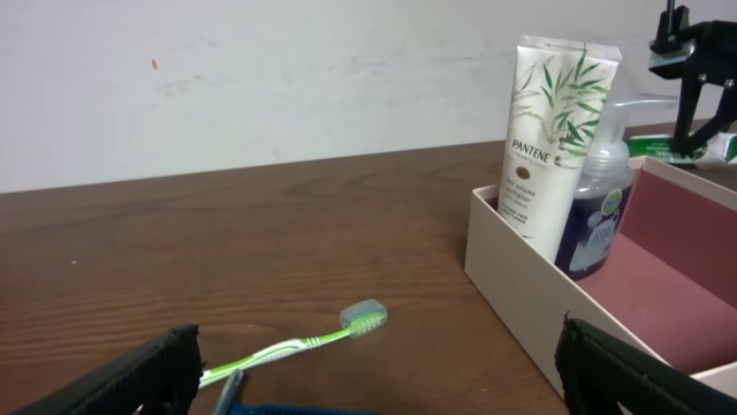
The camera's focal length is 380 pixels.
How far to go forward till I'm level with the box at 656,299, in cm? 18.8cm
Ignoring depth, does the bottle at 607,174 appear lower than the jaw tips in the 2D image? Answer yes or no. no
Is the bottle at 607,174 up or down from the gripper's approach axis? down
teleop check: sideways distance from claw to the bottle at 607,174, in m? right by 0.190m
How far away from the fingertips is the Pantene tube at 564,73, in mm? 230mm
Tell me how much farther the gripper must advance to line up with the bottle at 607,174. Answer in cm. 21.0cm
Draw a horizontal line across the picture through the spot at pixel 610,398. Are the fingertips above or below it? above
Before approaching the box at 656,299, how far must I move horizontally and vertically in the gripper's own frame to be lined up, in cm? right by 25.1cm and down by 14.3cm
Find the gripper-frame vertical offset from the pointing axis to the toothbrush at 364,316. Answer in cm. down by 14.9cm
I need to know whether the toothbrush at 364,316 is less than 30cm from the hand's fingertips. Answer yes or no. yes
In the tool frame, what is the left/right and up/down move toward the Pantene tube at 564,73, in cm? right by 12.7cm and up by 4.5cm
